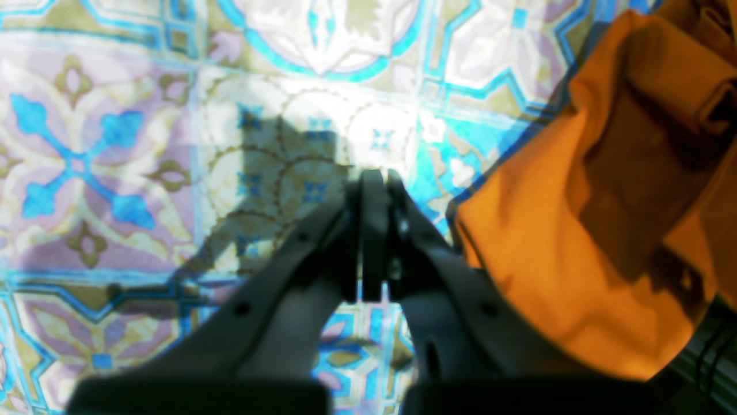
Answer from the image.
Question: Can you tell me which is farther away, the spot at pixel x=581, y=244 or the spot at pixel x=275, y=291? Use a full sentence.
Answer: Of the spot at pixel x=581, y=244 and the spot at pixel x=275, y=291, the one sitting further away is the spot at pixel x=581, y=244.

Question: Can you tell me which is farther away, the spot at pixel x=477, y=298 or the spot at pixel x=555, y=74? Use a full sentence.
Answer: Of the spot at pixel x=477, y=298 and the spot at pixel x=555, y=74, the one sitting further away is the spot at pixel x=555, y=74.

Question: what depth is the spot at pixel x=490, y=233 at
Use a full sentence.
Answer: The spot at pixel x=490, y=233 sits 0.159 metres from the camera.

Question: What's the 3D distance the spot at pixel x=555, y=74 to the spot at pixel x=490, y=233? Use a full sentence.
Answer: The estimated distance from the spot at pixel x=490, y=233 to the spot at pixel x=555, y=74 is 0.085 metres.

